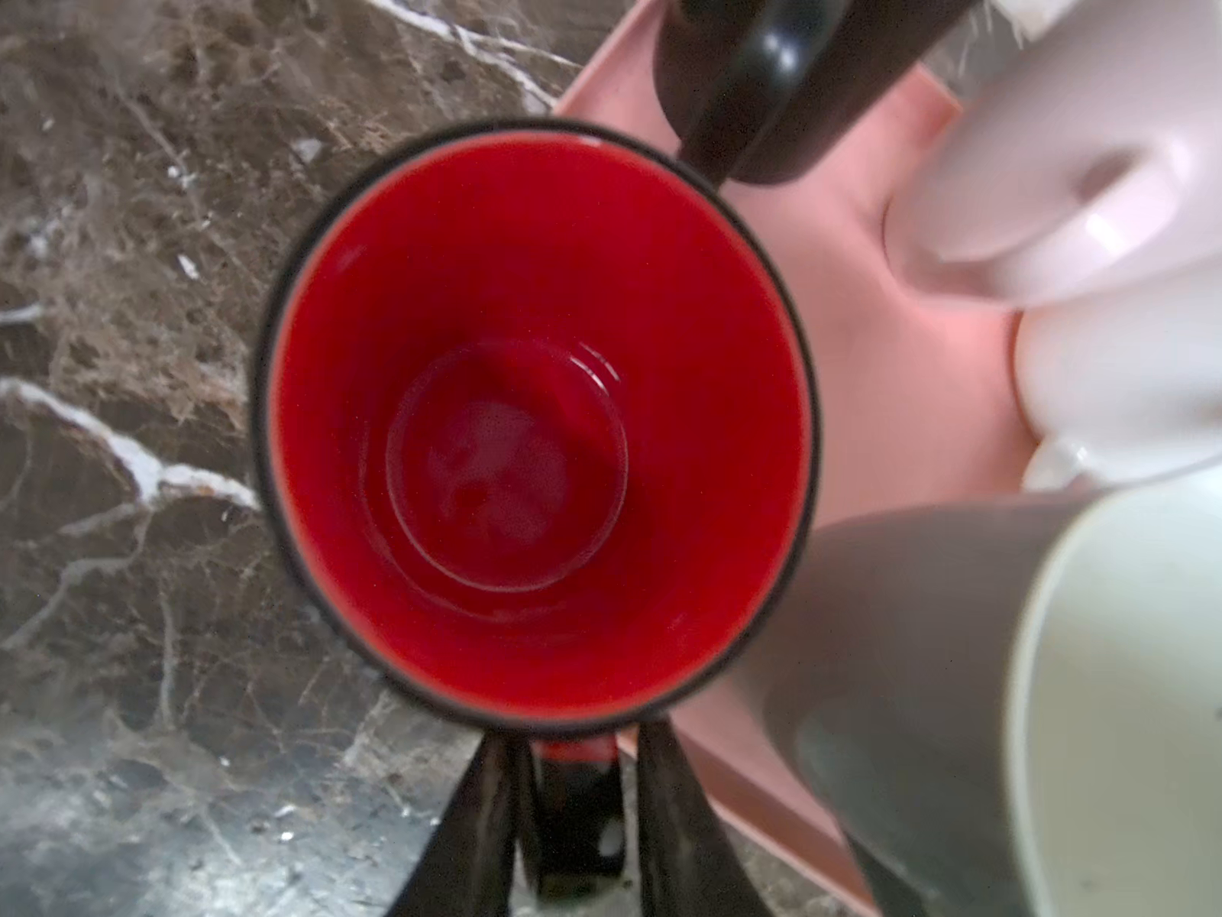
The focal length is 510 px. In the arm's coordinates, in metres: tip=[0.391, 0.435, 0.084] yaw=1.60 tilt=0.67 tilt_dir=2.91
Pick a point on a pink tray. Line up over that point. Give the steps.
Pink tray: pixel (900, 334)
Where the gripper would land: (529, 669)
Gap right in the picture: about 0.147 m
Gap up in the picture: about 0.113 m
Picture right, in the arm's axes = (cos(yaw), sin(yaw)) = (cos(1.60), sin(1.60)) = (-0.029, 1.000)
Picture up, in the arm's axes = (-sin(yaw), cos(yaw)) = (-1.000, -0.029)
Move = gap right * picture right + gap up * picture up = 0.147 * (-0.029, 1.000) + 0.113 * (-1.000, -0.029) = (-0.117, 0.144) m
New position = tip + move = (0.391, 0.435) + (-0.117, 0.144) = (0.274, 0.579) m
Distance to move = sqrt((-0.117)^2 + 0.144^2) = 0.186 m
Lined up to begin with (within 0.02 m)? 0.186 >= 0.02, so no
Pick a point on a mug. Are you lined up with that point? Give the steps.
Mug: pixel (518, 445)
Where the gripper would land: (529, 669)
Gap right in the picture: about -0.006 m
Gap up in the picture: about 0.059 m
Picture right, in the arm's axes = (cos(yaw), sin(yaw)) = (cos(1.60), sin(1.60)) = (-0.029, 1.000)
Picture up, in the arm's axes = (-sin(yaw), cos(yaw)) = (-1.000, -0.029)
Move = gap right * picture right + gap up * picture up = -0.006 * (-0.029, 1.000) + 0.059 * (-1.000, -0.029) = (-0.059, -0.008) m
New position = tip + move = (0.391, 0.435) + (-0.059, -0.008) = (0.332, 0.427) m
Distance to move = sqrt((-0.059)^2 + (-0.008)^2) = 0.060 m
Lined up (within 0.02 m)? 0.060 >= 0.02, so no
